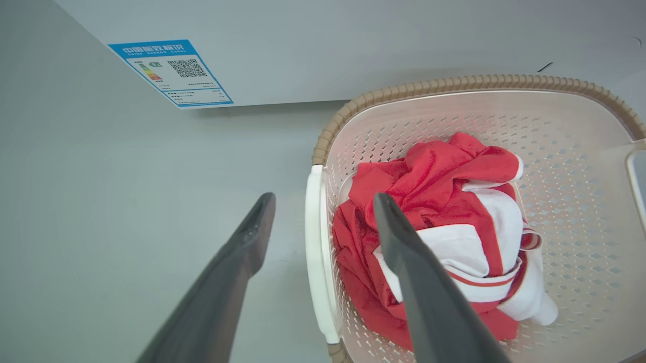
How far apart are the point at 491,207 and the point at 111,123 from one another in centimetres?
49.3

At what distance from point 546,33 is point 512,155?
116 mm

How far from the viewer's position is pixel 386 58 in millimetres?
245

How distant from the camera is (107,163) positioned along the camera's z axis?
1.093 ft

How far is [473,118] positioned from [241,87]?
0.247m

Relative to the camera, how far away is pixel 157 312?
300 millimetres

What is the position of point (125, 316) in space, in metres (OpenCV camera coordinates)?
(-0.250, 0.158, 0.297)

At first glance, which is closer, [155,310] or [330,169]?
[330,169]

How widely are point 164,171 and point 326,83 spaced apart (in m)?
0.250

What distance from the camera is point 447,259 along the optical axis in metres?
0.214

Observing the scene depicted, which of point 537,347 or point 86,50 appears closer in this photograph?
point 537,347

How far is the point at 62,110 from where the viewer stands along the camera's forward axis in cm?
34.2

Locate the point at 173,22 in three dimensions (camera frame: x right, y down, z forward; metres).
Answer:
(-0.116, -0.130, 0.183)

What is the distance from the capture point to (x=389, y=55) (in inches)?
9.40

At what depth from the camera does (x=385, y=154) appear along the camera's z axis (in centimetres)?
27.2

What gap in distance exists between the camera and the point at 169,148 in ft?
1.123

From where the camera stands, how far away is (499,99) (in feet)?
0.721

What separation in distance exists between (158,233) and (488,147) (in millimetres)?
410

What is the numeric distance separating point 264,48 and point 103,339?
1.286ft

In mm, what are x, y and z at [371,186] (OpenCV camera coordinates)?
(51, -6, 263)

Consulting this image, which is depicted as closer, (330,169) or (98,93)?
(330,169)
